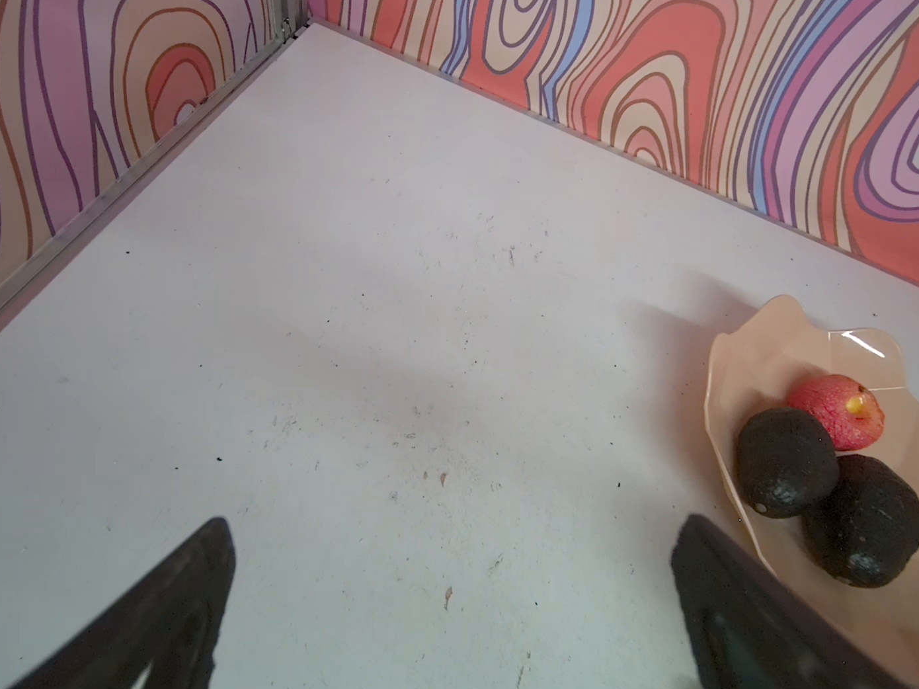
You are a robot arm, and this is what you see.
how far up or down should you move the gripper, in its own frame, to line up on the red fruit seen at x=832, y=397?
It's 0.143 metres down in the gripper's frame.
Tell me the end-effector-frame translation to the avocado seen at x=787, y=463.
It's 0.245 metres to the right, 0.157 metres down and 0.169 metres forward in the gripper's frame.
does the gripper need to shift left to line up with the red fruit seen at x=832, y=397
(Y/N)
N
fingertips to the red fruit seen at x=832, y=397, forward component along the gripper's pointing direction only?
Approx. 0.220 metres.
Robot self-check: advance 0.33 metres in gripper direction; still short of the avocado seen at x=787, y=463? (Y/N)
N
